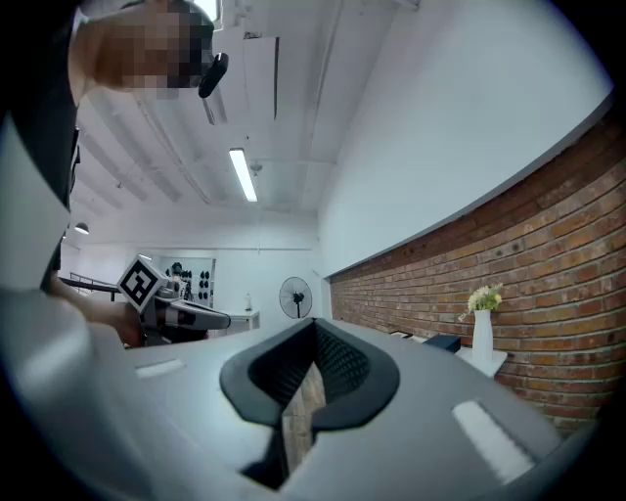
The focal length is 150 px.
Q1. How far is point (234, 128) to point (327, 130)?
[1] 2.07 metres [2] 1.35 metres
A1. 2

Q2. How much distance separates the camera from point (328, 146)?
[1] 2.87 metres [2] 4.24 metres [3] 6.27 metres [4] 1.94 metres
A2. 4

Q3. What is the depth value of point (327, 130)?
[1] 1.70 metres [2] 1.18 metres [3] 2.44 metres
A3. 1

